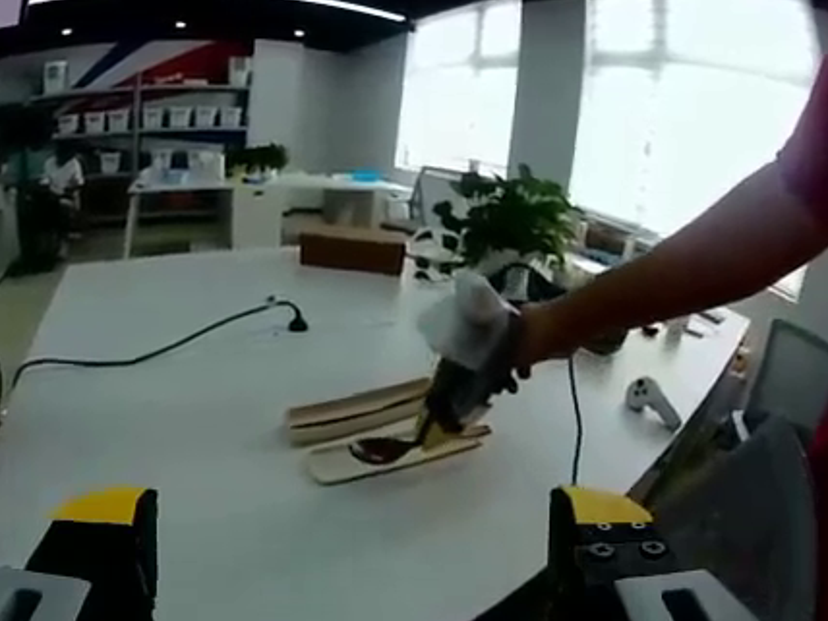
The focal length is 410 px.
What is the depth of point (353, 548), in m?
0.348
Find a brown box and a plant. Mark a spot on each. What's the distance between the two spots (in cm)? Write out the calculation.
Brown box: at (329, 244), depth ≈ 115.3 cm
Plant: at (523, 215), depth ≈ 106.4 cm
Gap across the image ≈ 54.6 cm
Depth gap = 115.3 - 106.4 = 8.9 cm
Distance = √(gap across the image² + depth gap²) = √(54.6² + 8.9²) = 55.3 cm
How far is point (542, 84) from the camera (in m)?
2.746
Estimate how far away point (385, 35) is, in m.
4.793
